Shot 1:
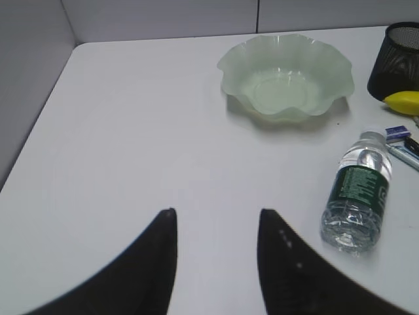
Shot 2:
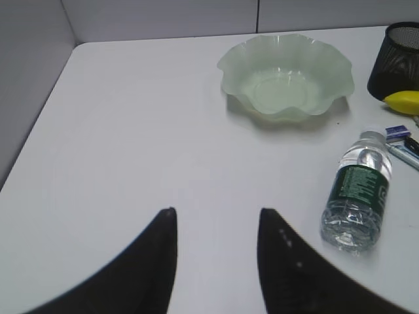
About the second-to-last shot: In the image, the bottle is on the right.
